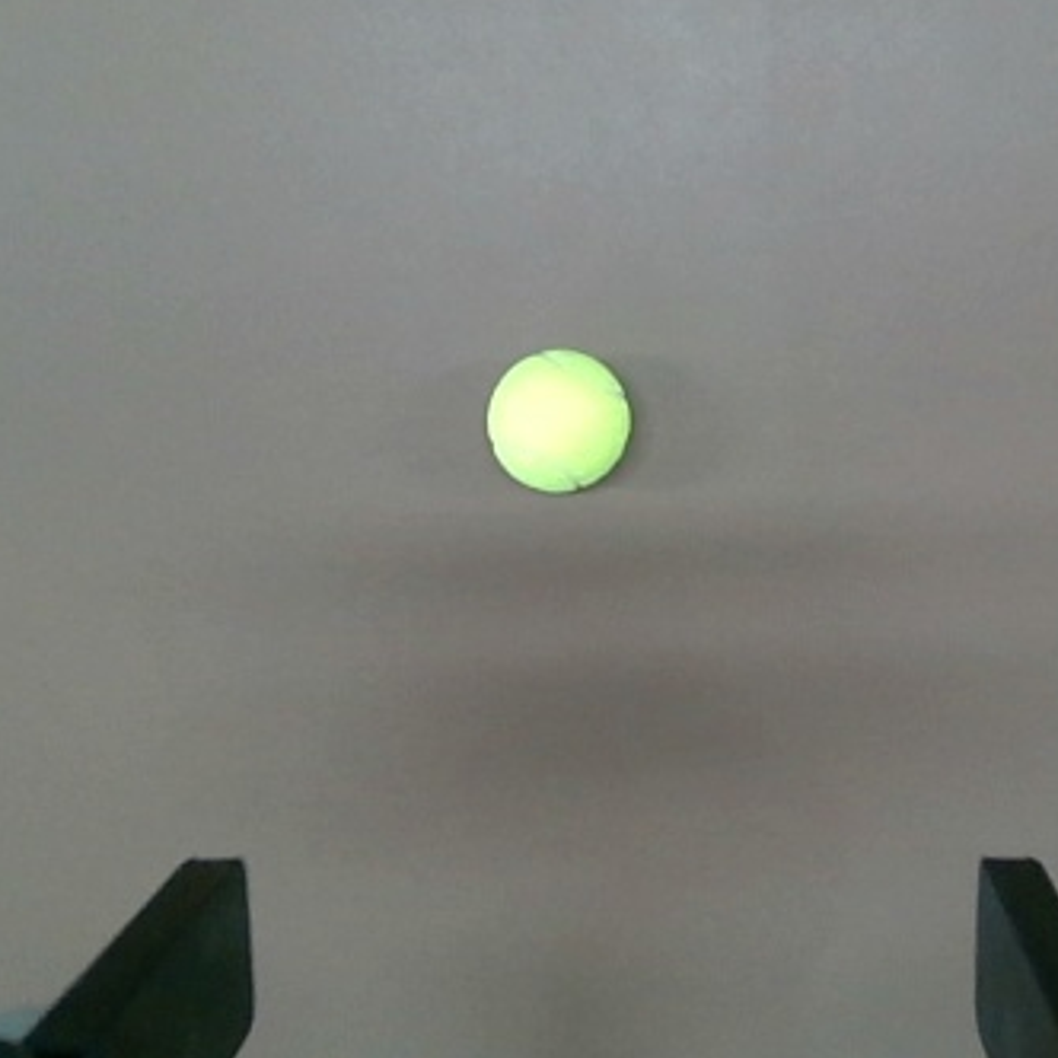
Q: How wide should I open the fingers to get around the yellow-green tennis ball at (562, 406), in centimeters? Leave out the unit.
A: 6.5
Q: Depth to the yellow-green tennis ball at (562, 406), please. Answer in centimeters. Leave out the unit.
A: 56.2
